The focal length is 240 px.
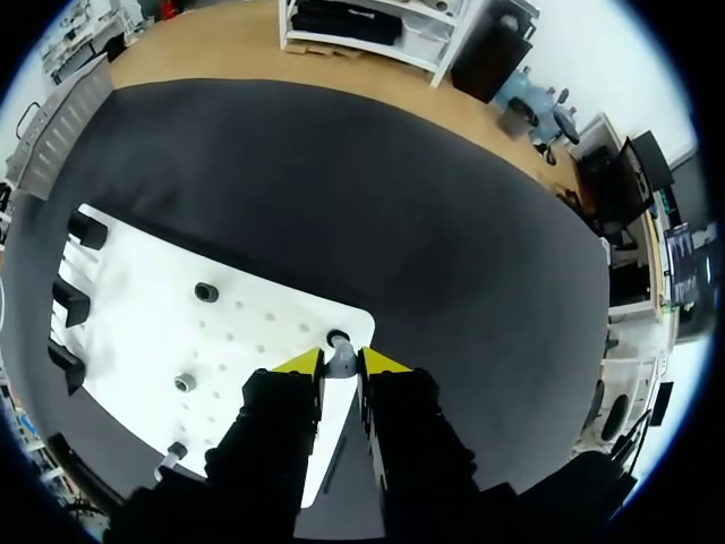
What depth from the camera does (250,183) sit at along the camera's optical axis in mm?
152

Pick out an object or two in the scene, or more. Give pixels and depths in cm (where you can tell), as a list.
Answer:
- board [136, 307]
- grey earbud [340, 358]: 10.2 cm

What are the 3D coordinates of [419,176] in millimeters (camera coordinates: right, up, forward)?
(55, 68, 172)

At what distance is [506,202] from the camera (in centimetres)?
18.3

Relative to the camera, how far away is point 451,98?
1271 millimetres

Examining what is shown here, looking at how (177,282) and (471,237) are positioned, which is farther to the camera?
(471,237)

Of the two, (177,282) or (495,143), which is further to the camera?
(495,143)

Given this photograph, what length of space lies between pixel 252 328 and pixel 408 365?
99mm

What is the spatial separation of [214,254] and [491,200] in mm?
222

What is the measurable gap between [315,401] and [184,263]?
11.8 cm

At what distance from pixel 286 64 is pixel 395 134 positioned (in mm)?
1632

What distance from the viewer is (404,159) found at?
174 mm

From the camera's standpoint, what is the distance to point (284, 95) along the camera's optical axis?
0.17 meters

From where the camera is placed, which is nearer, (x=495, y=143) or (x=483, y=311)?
(x=483, y=311)

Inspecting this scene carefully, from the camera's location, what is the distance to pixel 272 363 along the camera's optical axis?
125 mm

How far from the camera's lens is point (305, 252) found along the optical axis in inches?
5.80

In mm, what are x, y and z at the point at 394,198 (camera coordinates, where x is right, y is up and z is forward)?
(33, 46, 164)

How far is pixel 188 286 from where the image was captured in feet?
0.41
